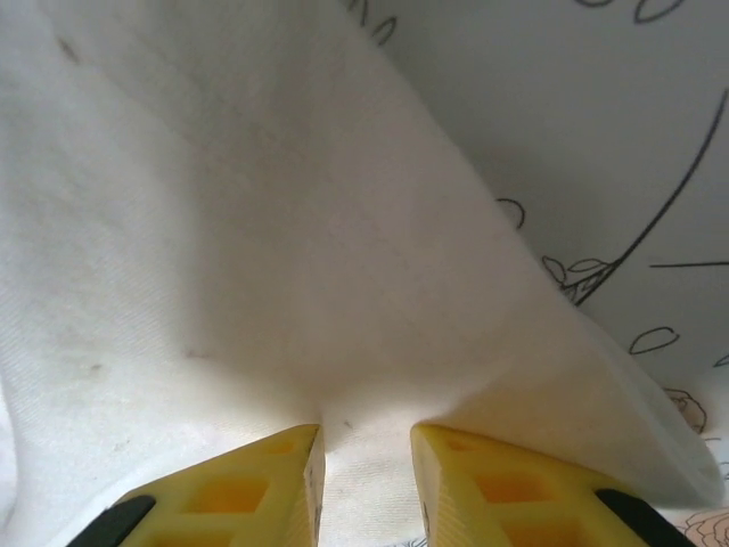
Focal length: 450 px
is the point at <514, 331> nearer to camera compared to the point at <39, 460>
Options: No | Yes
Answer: Yes
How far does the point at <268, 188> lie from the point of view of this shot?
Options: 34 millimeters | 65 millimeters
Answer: 65 millimeters
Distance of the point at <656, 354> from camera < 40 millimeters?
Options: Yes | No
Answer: No
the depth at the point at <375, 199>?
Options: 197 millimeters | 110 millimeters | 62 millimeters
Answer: 62 millimeters
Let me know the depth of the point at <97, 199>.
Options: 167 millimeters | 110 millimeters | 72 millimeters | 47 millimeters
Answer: 72 millimeters
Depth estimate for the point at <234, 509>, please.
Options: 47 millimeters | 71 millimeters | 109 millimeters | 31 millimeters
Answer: 71 millimeters
